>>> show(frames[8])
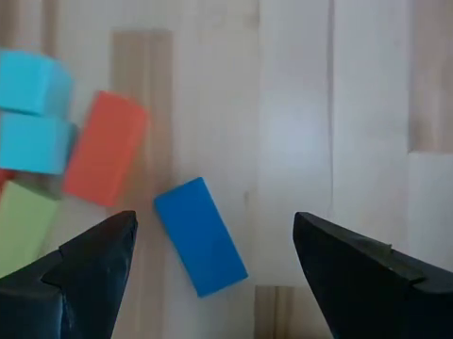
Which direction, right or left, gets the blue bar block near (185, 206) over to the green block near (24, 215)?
Left.
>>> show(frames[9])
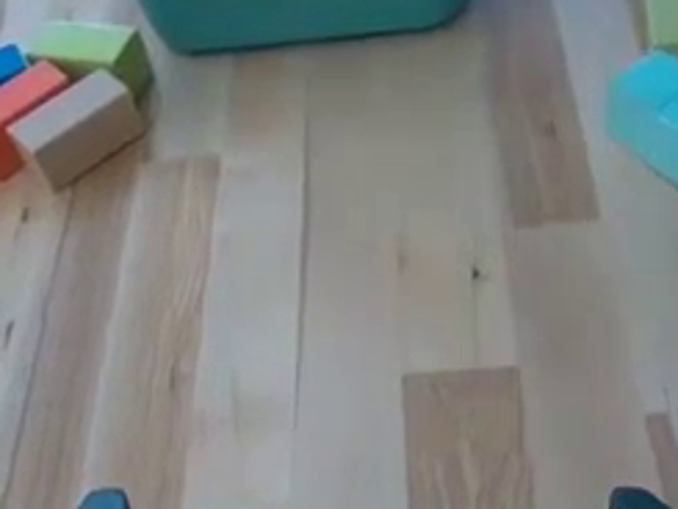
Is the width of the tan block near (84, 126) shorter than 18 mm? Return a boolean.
False
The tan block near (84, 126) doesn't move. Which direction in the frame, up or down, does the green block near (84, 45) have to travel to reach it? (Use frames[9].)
Down.
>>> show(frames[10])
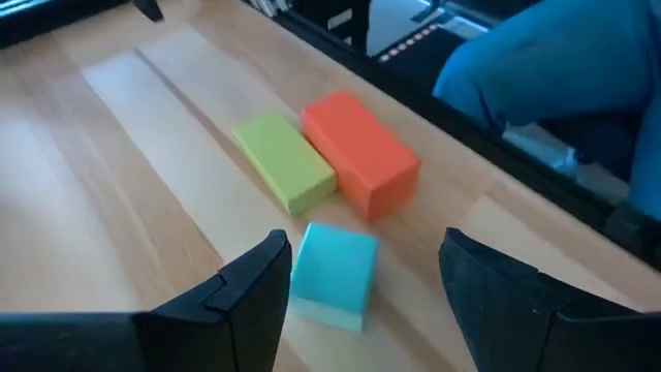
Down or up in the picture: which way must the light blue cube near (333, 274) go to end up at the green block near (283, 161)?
Up.
